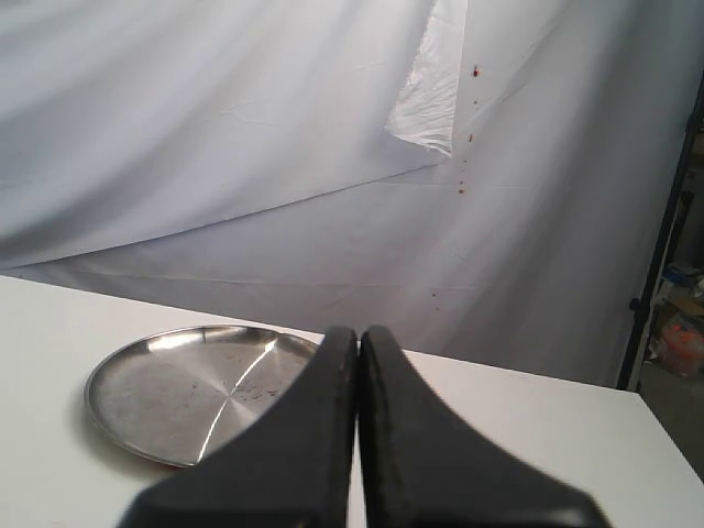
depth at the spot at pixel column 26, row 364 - 552mm
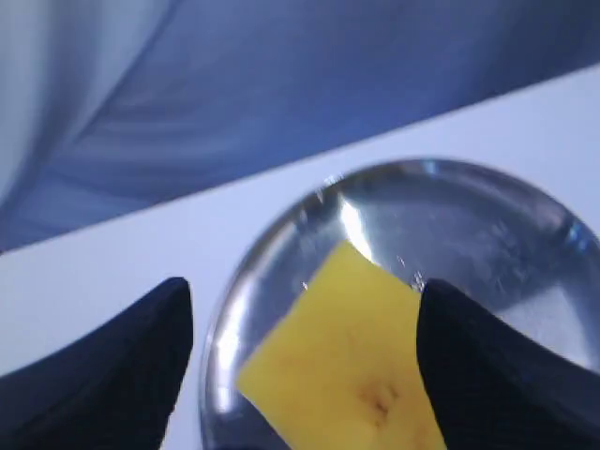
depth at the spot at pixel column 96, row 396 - 62mm
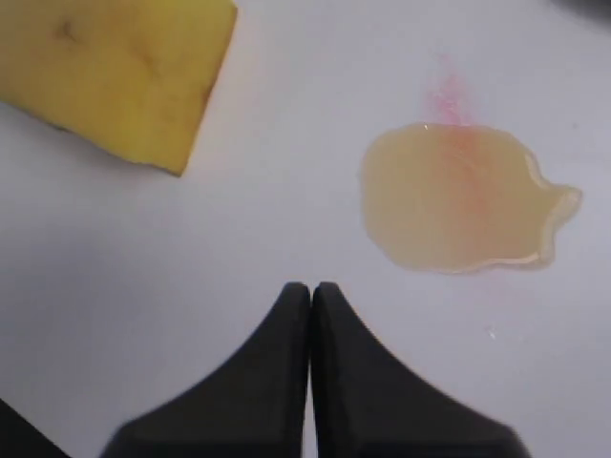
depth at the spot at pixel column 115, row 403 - 295mm
